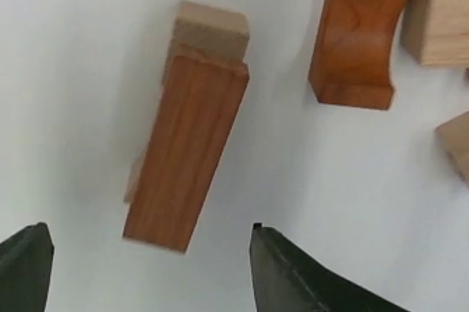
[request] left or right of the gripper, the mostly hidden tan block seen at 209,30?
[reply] Right.
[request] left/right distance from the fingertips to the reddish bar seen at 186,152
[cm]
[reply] 1.3 cm to the right.
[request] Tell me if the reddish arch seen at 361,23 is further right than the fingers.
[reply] Yes.
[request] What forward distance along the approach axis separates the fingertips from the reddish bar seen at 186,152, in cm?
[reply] 6.4 cm.
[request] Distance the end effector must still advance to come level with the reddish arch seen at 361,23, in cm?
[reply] 10.6 cm.
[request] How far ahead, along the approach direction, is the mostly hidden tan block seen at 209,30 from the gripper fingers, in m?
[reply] 0.093 m.
